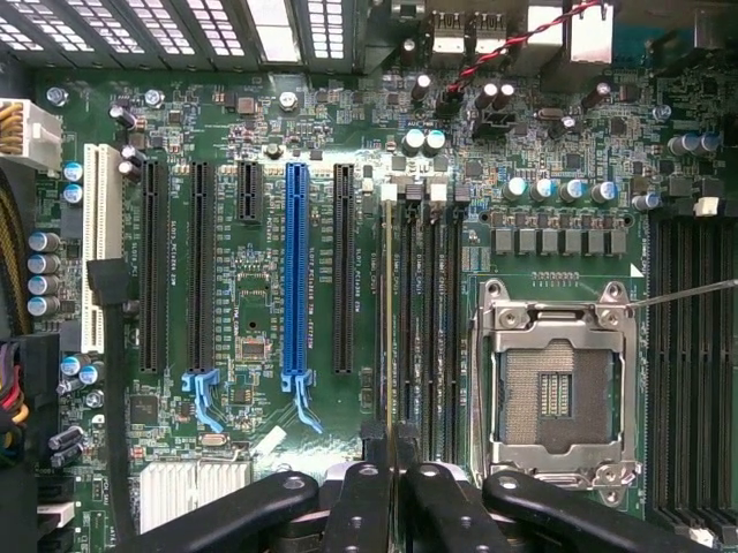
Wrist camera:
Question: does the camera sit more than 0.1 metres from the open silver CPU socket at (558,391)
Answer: yes

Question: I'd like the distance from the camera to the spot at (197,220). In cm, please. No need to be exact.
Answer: The camera is 20 centimetres from the spot at (197,220).

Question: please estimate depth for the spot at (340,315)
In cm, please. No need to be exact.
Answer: About 20 centimetres from the camera.

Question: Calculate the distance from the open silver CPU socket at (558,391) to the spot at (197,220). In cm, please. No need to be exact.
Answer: The distance is about 18 centimetres.

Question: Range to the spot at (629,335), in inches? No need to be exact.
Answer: Its depth is about 8 inches.

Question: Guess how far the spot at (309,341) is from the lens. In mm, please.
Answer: Around 201 millimetres.

